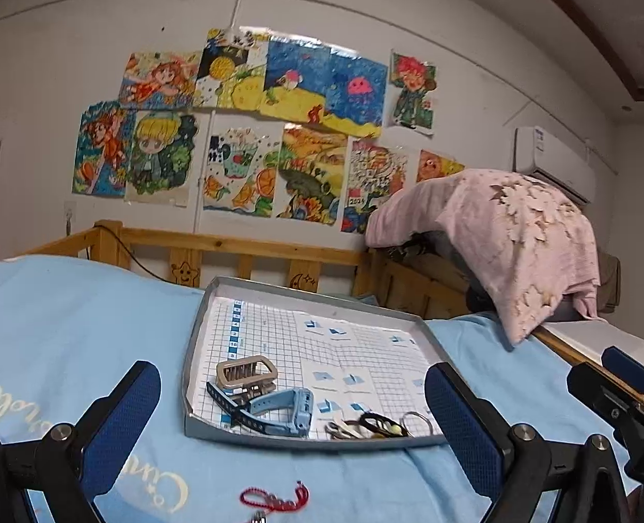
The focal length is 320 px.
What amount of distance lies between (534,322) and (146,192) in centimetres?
124.7

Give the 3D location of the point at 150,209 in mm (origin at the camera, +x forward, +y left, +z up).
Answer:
(1059, 639, 200)

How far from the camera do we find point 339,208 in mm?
1255

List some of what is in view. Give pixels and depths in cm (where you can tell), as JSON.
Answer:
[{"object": "red cord bracelet", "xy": [272, 501]}, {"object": "tray", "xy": [195, 359], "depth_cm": 31.2}, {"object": "blue watch", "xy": [283, 409], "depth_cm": 29.8}, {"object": "light blue bedsheet", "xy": [56, 317], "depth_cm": 24.6}]

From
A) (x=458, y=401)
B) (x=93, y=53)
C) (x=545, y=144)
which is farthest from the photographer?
(x=545, y=144)

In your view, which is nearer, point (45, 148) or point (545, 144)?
point (45, 148)

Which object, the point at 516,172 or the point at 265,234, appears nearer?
the point at 265,234

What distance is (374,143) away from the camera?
4.041 ft

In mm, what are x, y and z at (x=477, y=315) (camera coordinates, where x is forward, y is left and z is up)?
(644, -349, -117)

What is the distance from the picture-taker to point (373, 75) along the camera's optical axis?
1166 mm

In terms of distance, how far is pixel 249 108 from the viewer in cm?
107.4

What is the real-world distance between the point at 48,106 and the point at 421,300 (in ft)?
5.384

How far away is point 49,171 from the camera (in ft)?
2.933

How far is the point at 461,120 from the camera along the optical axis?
131.8 centimetres

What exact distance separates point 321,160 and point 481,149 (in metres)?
0.842

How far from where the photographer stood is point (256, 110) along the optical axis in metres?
1.085

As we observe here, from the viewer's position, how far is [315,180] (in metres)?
1.205

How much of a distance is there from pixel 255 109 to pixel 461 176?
772 mm
